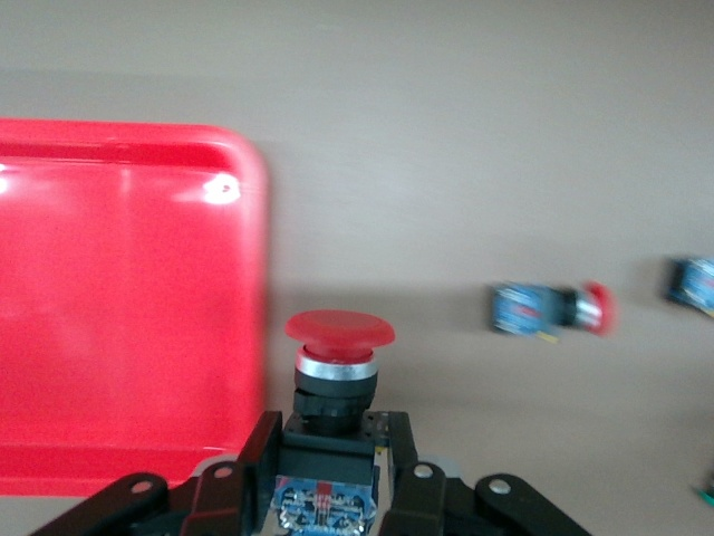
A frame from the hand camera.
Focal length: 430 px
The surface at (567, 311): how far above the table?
1 in
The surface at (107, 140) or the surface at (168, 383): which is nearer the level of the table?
The surface at (168, 383)
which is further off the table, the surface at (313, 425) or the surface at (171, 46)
The surface at (313, 425)
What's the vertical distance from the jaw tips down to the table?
6 in
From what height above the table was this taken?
13 in
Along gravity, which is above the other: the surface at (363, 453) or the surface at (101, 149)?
The surface at (363, 453)
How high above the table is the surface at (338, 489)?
7 in
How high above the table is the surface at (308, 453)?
7 in
